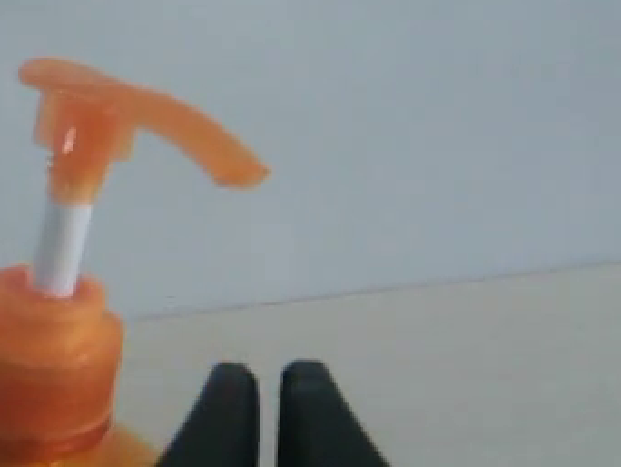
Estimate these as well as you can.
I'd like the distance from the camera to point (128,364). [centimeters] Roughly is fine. Maybe 66 centimeters.
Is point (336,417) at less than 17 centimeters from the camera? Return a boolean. true
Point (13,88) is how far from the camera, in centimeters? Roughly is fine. Roughly 61 centimeters from the viewpoint.
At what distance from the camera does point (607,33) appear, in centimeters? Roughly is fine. 60 centimeters from the camera.
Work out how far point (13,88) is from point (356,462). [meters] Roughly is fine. Approximately 0.57 meters.
